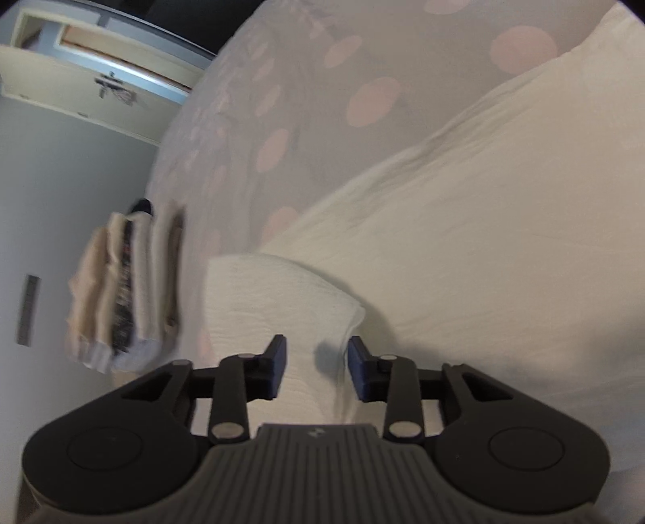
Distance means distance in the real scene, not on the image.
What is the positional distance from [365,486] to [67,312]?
192.4cm

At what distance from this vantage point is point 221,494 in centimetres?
3.8

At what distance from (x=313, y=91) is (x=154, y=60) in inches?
83.12

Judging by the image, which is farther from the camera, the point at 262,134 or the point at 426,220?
the point at 262,134

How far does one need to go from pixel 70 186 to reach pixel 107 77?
78.9cm

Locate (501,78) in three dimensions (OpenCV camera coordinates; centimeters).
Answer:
(15.1, -15.7, 17.6)

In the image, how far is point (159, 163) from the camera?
1108 millimetres

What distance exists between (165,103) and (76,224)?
3.326 feet

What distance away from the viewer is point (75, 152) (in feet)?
5.327

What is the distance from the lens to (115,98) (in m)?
1.470

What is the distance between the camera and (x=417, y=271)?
0.206 meters

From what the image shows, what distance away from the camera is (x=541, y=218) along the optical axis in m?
0.148

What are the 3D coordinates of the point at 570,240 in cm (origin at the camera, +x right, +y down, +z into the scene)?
(15.0, -1.8, 13.2)

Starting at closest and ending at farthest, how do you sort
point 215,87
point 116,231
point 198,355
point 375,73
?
1. point 375,73
2. point 198,355
3. point 116,231
4. point 215,87

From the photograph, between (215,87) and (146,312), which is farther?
(215,87)

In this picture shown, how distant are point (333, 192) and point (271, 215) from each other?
9.7 centimetres

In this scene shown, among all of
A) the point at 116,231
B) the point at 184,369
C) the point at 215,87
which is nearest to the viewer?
the point at 184,369

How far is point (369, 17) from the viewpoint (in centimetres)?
31.9

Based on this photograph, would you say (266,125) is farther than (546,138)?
Yes

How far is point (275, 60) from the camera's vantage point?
1.629ft

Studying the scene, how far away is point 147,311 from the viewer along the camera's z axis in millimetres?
442

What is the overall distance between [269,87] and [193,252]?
32.8 cm

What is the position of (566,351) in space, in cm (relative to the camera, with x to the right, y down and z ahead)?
(13.9, 4.5, 12.2)
